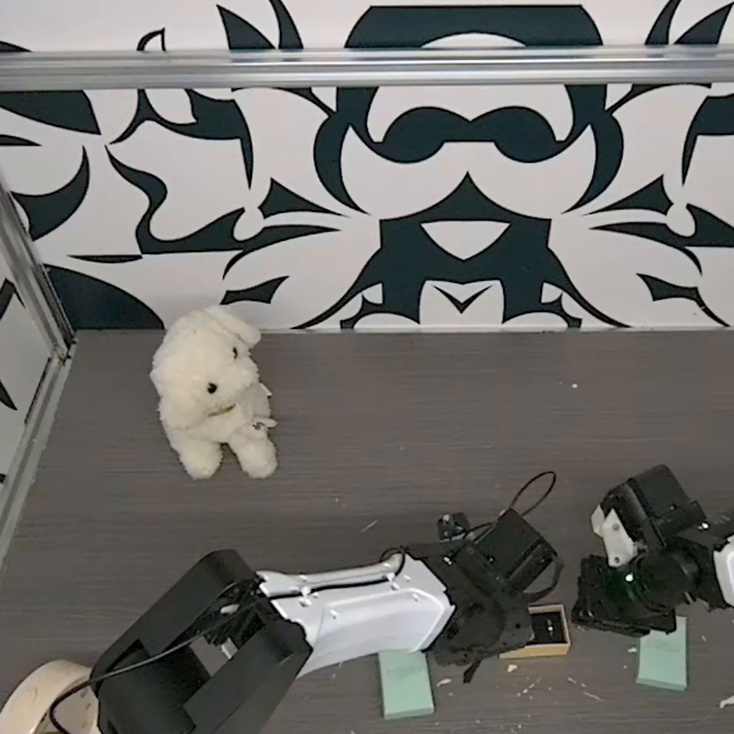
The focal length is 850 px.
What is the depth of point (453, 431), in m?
1.128
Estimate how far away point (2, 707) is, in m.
0.763
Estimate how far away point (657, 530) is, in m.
0.746
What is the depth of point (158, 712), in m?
0.490
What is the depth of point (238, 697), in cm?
48.4
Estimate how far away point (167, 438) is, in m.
1.046
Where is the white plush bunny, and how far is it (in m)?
(211, 397), 0.945 m
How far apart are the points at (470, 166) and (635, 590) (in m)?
0.571
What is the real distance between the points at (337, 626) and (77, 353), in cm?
85.7
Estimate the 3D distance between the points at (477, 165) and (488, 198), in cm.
5.4
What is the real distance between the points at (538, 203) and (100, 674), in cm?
81.7
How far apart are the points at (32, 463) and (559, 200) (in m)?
0.780
